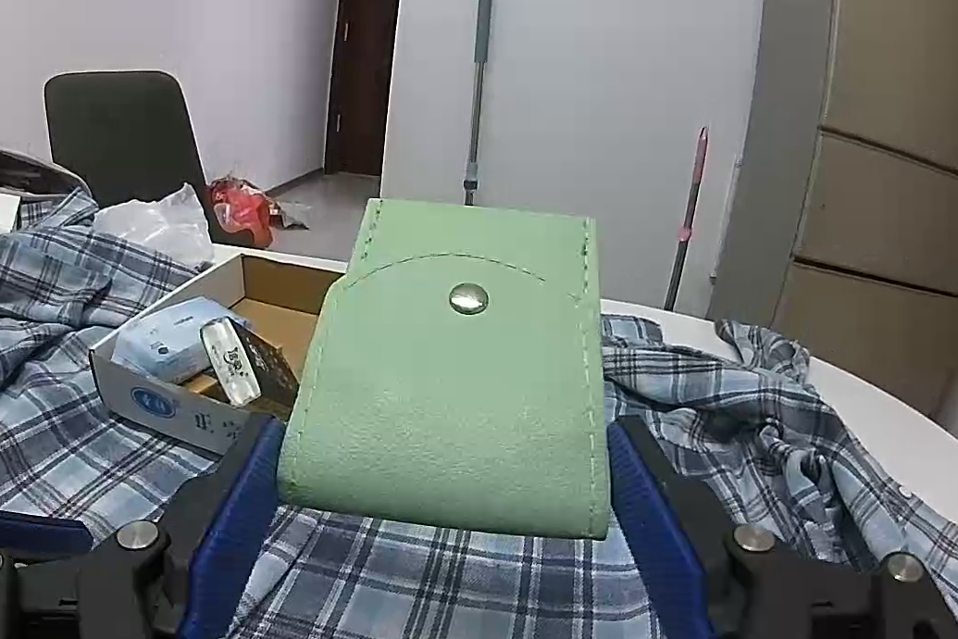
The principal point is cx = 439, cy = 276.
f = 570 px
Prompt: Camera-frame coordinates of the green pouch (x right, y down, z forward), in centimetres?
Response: (-0.1, 3.0, 12.1)

